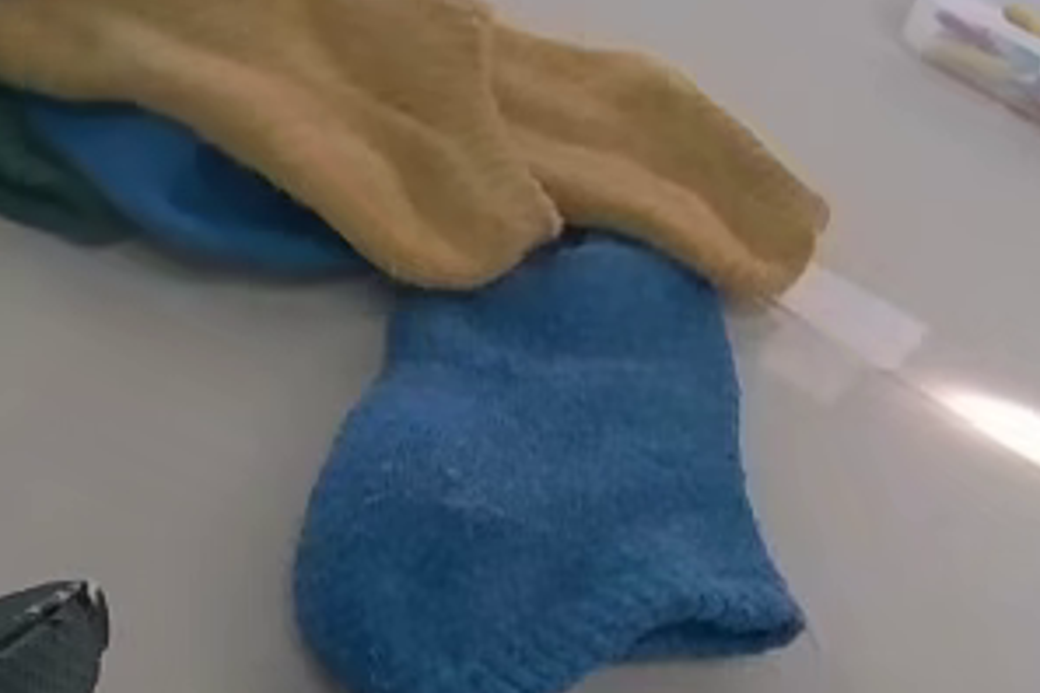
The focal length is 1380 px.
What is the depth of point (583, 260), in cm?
30.9
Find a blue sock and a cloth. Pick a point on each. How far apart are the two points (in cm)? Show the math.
Blue sock: at (166, 180), depth: about 28.3 cm
Cloth: at (530, 516), depth: about 24.1 cm
Gap across the image: about 9.9 cm
Depth gap = 28.3 - 24.1 = 4.2 cm
Total distance = sqrt(gap across the image^2 + depth gap^2) = sqrt(9.9^2 + 4.2^2) = 10.8 cm
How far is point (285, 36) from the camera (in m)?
0.32
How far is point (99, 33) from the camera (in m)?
0.30
